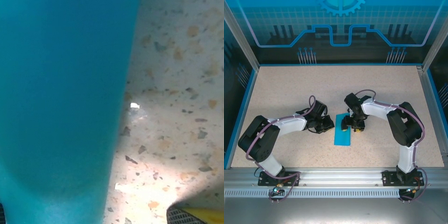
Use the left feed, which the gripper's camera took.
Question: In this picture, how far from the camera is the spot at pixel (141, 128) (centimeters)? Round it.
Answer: around 8 cm

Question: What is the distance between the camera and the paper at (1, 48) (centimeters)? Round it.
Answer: around 7 cm

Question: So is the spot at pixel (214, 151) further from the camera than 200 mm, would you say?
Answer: no

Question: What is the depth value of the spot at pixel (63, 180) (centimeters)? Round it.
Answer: around 9 cm

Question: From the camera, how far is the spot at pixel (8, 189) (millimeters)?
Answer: around 96 mm

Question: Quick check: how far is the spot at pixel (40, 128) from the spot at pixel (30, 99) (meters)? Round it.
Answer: around 0.01 m

